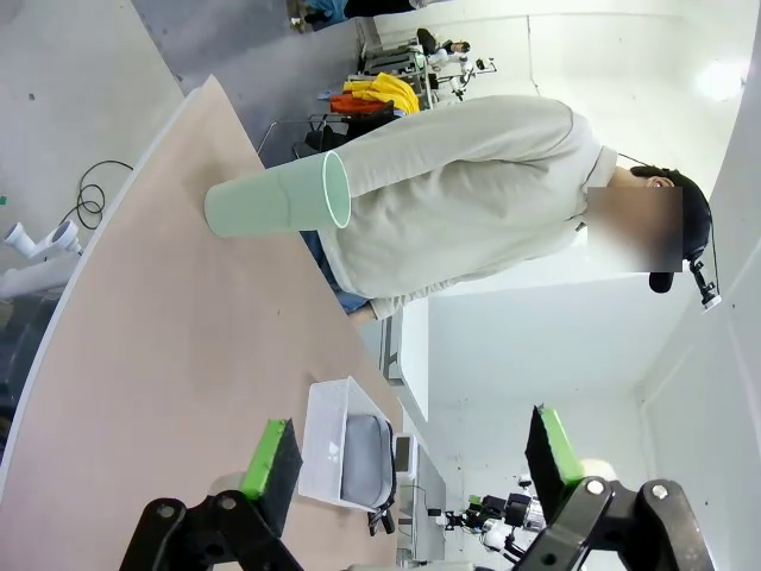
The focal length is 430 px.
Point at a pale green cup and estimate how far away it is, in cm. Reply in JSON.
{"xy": [276, 198], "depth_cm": 44.2}
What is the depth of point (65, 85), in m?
0.960
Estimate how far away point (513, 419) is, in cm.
364.0
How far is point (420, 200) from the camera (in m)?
0.826
